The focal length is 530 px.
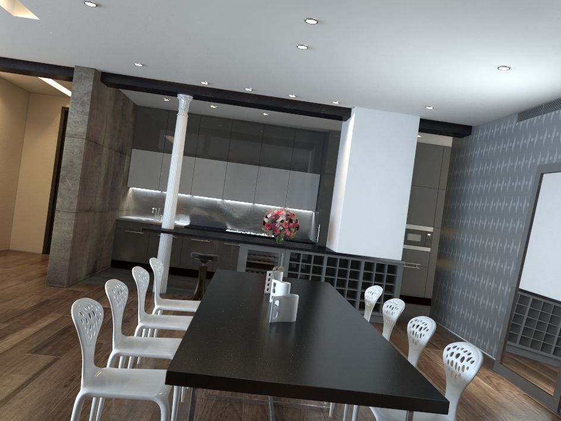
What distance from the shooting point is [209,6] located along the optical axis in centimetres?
427

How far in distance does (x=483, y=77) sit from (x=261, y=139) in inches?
210

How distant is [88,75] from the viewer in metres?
7.16

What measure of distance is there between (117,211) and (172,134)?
69.4 inches

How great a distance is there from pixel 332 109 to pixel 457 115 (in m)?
1.74

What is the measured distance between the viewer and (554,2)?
3.38 meters

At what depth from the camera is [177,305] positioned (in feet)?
15.9

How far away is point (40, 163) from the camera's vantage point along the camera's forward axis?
9.99 m

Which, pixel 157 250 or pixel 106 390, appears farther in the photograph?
pixel 157 250

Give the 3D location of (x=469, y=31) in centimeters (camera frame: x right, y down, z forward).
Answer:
(146, -139, 406)

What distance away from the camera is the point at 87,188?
7549 mm

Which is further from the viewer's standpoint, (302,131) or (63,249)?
(302,131)

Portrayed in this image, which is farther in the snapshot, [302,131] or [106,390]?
[302,131]

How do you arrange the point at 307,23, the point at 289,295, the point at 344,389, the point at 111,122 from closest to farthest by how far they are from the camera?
1. the point at 344,389
2. the point at 289,295
3. the point at 307,23
4. the point at 111,122

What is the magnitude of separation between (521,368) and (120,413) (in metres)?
3.93

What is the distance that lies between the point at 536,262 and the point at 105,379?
444 cm

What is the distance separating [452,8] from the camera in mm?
3686

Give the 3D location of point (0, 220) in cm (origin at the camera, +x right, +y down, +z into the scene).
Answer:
(-500, 18, 950)

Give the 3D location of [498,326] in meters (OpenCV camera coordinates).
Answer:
(2.59, 1.37, 6.25)

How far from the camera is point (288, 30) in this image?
4.60 metres

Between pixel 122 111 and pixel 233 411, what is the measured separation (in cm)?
647

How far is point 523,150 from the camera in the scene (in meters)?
6.19

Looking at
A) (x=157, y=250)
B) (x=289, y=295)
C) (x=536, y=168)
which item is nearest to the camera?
(x=289, y=295)
